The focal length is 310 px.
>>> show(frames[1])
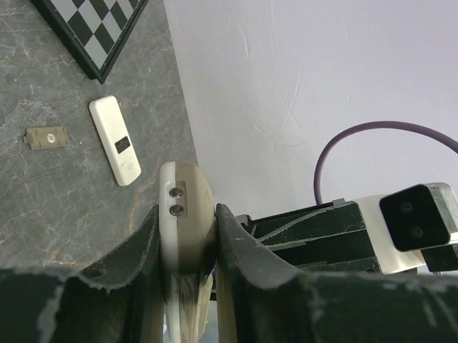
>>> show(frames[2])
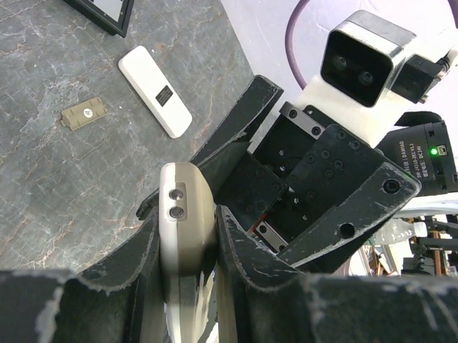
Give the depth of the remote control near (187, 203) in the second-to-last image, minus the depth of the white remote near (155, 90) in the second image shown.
-12.7 inches
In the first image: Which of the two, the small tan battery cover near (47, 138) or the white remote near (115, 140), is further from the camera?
the white remote
